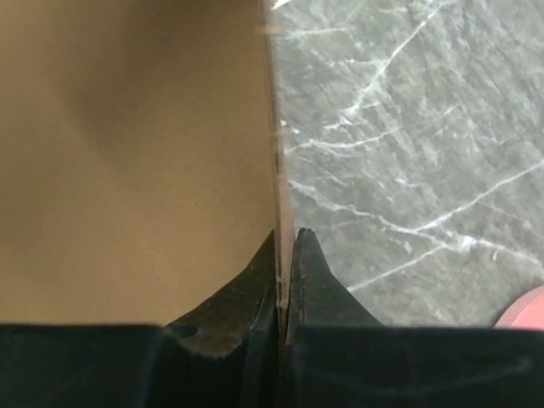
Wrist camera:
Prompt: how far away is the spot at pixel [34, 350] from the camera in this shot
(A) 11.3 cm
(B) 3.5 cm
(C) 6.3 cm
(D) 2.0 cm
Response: B

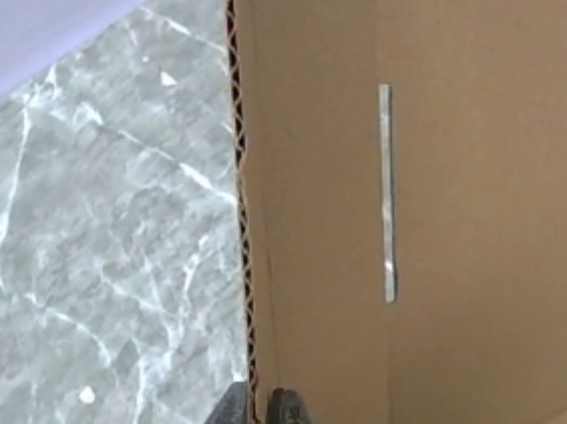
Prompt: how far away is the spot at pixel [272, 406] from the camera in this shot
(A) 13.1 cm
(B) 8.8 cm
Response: A

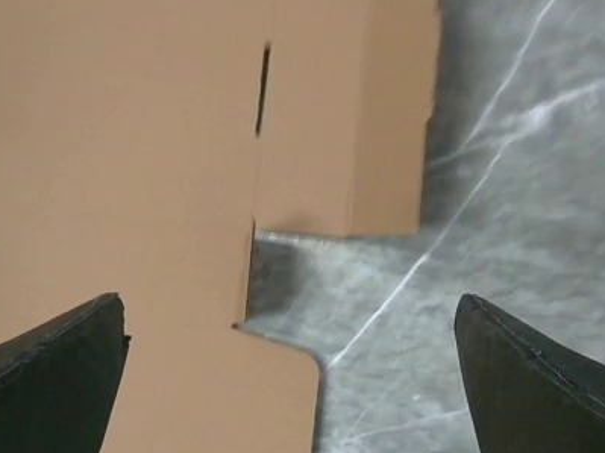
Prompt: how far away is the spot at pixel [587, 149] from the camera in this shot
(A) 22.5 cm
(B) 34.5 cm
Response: B

